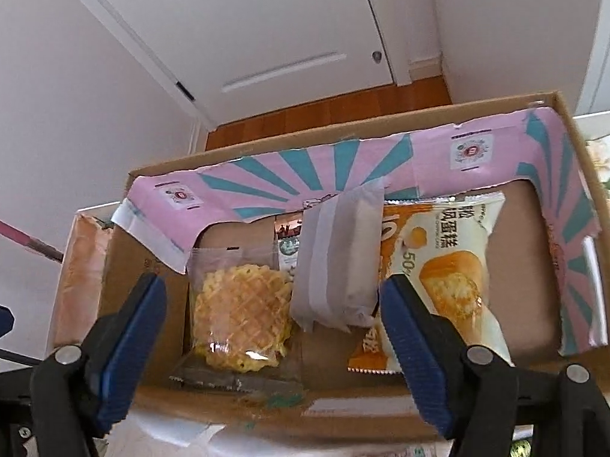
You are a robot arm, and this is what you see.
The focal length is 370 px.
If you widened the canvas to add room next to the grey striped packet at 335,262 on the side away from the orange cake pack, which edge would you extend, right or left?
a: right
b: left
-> b: left
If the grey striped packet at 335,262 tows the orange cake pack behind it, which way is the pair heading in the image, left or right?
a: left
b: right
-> a: left
